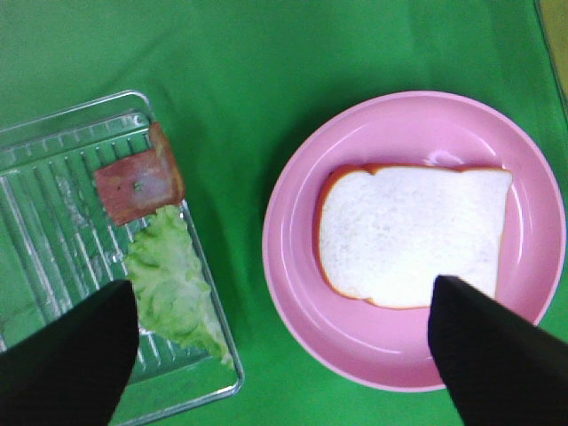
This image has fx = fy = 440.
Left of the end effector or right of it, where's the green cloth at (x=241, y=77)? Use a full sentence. Relative to my fingers, the green cloth at (x=241, y=77) is on my left.
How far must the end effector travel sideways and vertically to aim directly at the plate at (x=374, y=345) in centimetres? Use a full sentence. To face the plate at (x=374, y=345) head-on, the hand should translate 6.9 cm to the right and 14.5 cm down.
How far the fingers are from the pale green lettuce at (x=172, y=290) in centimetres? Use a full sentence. The distance separating the pale green lettuce at (x=172, y=290) from the fingertips is 20.7 cm.
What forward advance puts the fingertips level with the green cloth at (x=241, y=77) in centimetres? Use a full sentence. In the pointing direction, the distance still to close between the jaws and the green cloth at (x=241, y=77) is 21.4 cm.
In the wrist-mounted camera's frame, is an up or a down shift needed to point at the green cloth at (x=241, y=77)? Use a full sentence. Going by the hand-eye camera, the hand must shift toward the green cloth at (x=241, y=77) up.
